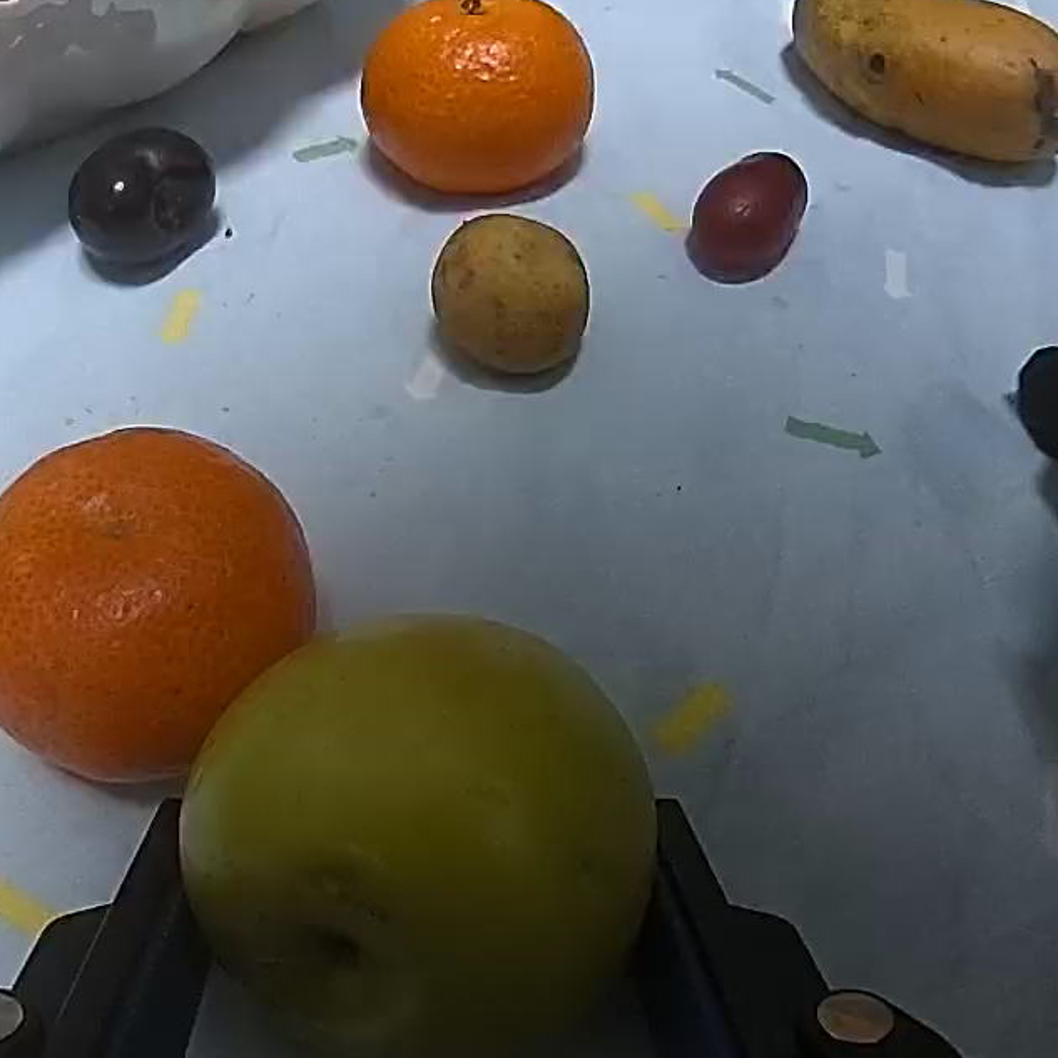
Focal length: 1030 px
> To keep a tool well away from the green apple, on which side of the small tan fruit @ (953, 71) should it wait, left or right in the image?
right
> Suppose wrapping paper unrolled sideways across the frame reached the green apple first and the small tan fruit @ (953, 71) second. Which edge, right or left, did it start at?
left
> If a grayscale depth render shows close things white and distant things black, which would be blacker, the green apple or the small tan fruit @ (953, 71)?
the small tan fruit
